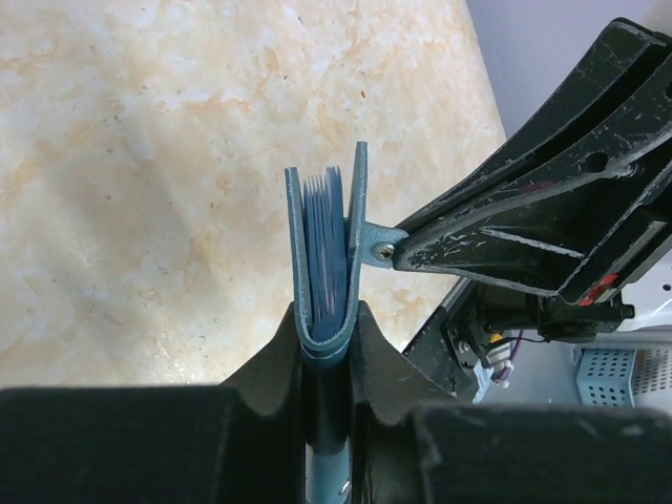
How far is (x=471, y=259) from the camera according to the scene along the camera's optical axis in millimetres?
194

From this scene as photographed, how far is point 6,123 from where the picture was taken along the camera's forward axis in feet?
0.692

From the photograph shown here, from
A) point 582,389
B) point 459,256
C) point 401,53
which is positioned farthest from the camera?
point 582,389

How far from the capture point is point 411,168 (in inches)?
18.79

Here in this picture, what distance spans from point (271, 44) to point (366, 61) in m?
0.125

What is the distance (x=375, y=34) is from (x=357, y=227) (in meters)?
0.395

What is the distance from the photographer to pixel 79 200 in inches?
9.11

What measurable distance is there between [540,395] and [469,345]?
0.254 metres

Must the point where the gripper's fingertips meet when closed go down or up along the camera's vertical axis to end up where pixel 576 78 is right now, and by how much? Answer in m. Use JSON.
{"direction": "up", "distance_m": 0.087}

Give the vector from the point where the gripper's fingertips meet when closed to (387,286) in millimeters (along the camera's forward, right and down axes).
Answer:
(276, 50, 13)

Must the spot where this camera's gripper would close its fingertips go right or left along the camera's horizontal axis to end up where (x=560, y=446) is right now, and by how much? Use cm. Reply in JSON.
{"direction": "right", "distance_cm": 1.7}

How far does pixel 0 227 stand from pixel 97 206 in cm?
4.5

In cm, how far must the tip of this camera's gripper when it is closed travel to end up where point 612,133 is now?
11.8

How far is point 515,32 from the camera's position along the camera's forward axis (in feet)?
2.178

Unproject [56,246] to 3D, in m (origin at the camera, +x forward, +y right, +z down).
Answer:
(0.221, -0.138, -0.003)

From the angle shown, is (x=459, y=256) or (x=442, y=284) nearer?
(x=459, y=256)

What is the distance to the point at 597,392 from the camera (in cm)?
76.0

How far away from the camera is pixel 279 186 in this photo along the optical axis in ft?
1.105

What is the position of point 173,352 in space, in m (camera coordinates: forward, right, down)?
(0.260, -0.094, 0.058)

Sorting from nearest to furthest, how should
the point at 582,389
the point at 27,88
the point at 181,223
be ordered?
the point at 27,88 < the point at 181,223 < the point at 582,389

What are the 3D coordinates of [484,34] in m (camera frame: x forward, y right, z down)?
(0.680, 0.223, -0.327)

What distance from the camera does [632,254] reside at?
0.599ft

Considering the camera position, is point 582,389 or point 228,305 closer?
point 228,305

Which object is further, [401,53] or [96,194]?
[401,53]

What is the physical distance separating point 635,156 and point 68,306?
25.3 cm

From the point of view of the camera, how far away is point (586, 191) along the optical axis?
0.182m

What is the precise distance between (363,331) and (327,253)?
21mm
